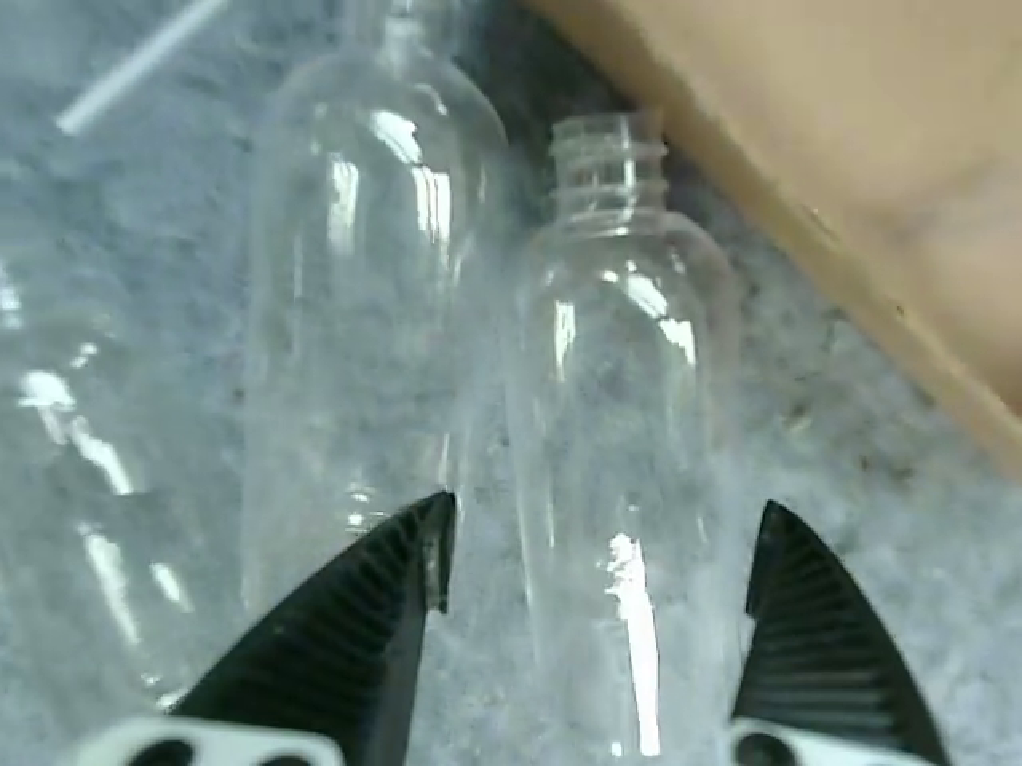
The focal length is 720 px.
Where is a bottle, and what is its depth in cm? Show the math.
Position in the image: (380, 142)
Edges: (251, 299), (489, 314)
Apparent size = √((489 - 251)² + (314 - 299)²) = 238 px
Physical size ≈ 4.8 cm
Depth = focal length · physical size / apparent size = 720 · 4.8 / 238 = 14.5 cm
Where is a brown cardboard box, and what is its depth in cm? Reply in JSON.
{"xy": [856, 123], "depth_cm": 13.5}
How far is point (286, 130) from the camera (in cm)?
13.8
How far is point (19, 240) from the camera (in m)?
0.142
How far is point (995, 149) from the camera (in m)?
0.136
